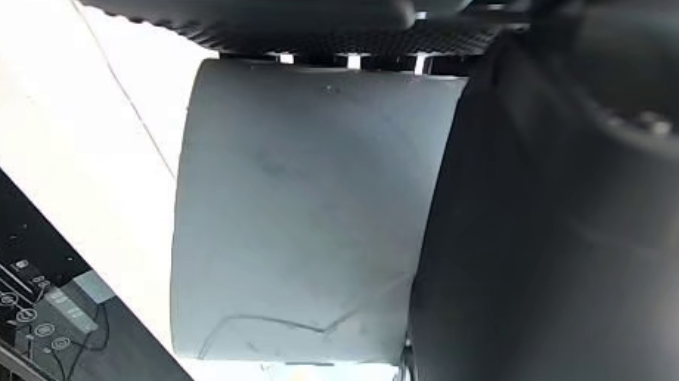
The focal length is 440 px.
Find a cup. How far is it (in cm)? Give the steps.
Location: (297, 204)
Opposite edges: (303, 364), (324, 70)
Apparent size = √((324 - 303)² + (364 - 70)²) = 295 px
Physical size ≈ 5.2 cm
Distance = focal length · physical size / apparent size = 440 · 5.2 / 295 = 7.8 cm
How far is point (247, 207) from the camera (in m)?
0.073
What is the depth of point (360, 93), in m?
0.078
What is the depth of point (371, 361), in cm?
7.5
